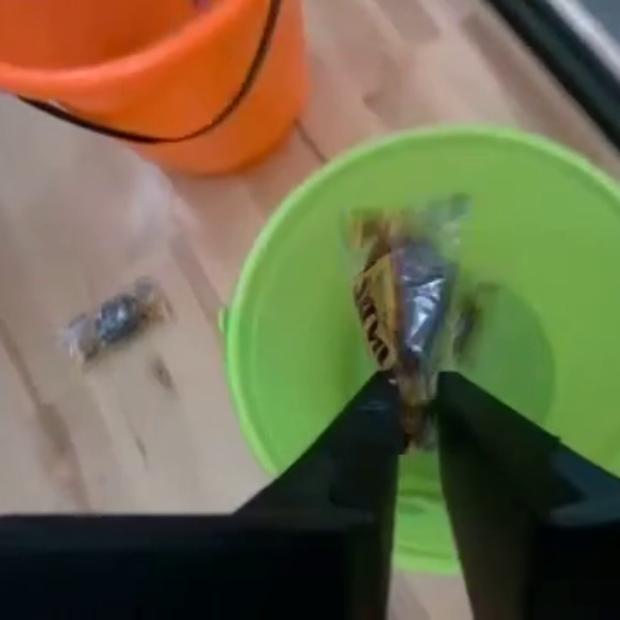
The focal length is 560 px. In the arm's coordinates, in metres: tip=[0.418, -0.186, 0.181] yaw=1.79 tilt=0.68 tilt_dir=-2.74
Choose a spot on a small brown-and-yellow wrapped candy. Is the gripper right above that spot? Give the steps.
Small brown-and-yellow wrapped candy: pixel (403, 298)
Where the gripper would land: (449, 455)
Gap right in the image ≈ -0.004 m
Gap up in the image ≈ 0.019 m
Image right, in the arm's axes = (cos(yaw), sin(yaw)) = (cos(1.79), sin(1.79)) = (-0.217, 0.976)
Image up, in the arm's axes = (-sin(yaw), cos(yaw)) = (-0.976, -0.217)
Move = gap right × image right + gap up × image up = -0.004 × (-0.217, 0.976) + 0.019 × (-0.976, -0.217) = (-0.018, -0.008) m
New position = tip + move = (0.418, -0.186) + (-0.018, -0.008) = (0.400, -0.194) m
Length of the move = √((-0.018)² + (-0.008)²) = 0.01970 m
Lined up (within 0.02 m)? 0.01970 < 0.02, so yes
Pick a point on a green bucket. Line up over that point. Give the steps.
Green bucket: pixel (550, 347)
Where the gripper would land: (449, 455)
Gap right in the image ≈ 0.053 m
Gap up in the image ≈ 0.052 m
Image right, in the arm's axes = (cos(yaw), sin(yaw)) = (cos(1.79), sin(1.79)) = (-0.217, 0.976)
Image up, in the arm's axes = (-sin(yaw), cos(yaw)) = (-0.976, -0.217)
Move = gap right × image right + gap up × image up = 0.053 × (-0.217, 0.976) + 0.052 × (-0.976, -0.217) = (-0.062, 0.040) m
New position = tip + move = (0.418, -0.186) + (-0.062, 0.040) = (0.356, -0.146) m
Length of the move = √((-0.062)² + 0.040²) = 0.074 m
Lined up already (within 0.02 m)? 0.074 ≥ 0.02, so no
